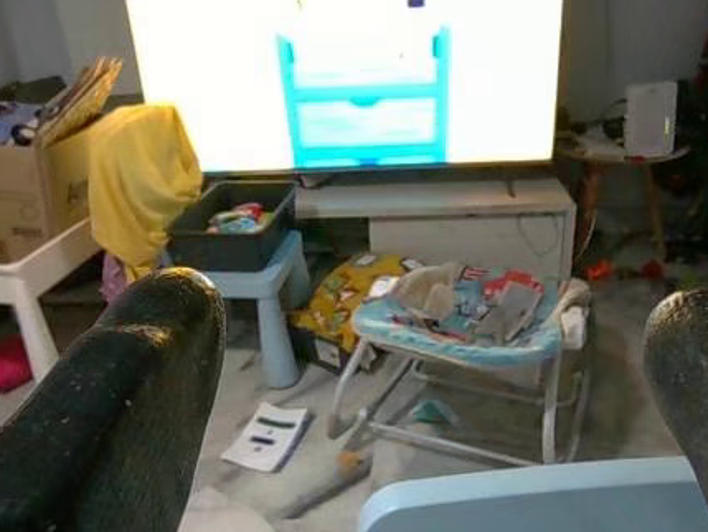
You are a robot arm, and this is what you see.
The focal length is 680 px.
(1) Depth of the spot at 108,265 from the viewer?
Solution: 1.51 m.
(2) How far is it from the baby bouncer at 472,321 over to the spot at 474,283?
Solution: 0.12 m.
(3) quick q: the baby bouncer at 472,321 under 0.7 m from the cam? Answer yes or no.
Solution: No.
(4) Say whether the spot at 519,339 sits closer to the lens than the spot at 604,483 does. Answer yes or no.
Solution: No.
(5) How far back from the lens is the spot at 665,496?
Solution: 0.40 m.
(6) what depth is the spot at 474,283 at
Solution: 1.55 m.
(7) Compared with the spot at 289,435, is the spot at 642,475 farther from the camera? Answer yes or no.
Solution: No.
